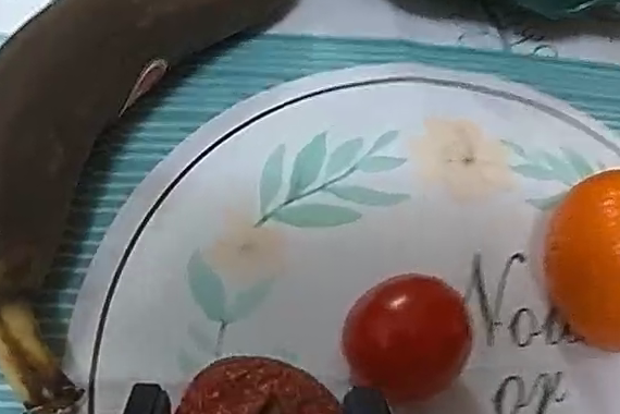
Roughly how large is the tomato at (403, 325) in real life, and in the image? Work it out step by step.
True size ≈ 2.6 cm
Opposite edges: (388, 279), (427, 398)
Size in the image = √((427 - 388)² + (398 - 279)²) = 125 px
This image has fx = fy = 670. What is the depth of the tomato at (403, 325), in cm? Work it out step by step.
Depth = focal length × true size / size in the image = 670 × 2.6 / 125 = 13.9 cm
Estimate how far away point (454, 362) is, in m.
0.13
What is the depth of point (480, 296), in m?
0.16
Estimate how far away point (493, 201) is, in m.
0.18
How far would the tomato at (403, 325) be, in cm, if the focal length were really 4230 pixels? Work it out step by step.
Depth = focal length × true size / size in the image = 4230 × 2.6 / 125 = 88.0 cm
